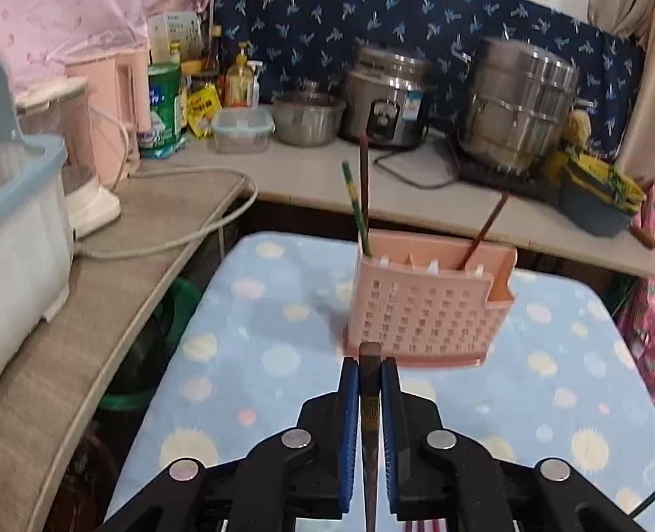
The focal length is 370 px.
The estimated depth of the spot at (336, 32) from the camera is 98.3 cm.
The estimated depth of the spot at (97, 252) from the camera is 44.2 cm.
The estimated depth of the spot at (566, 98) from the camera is 66.0 cm.
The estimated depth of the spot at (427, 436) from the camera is 7.7 cm.
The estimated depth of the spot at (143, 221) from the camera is 51.0 cm.
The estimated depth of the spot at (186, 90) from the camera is 87.2 cm.
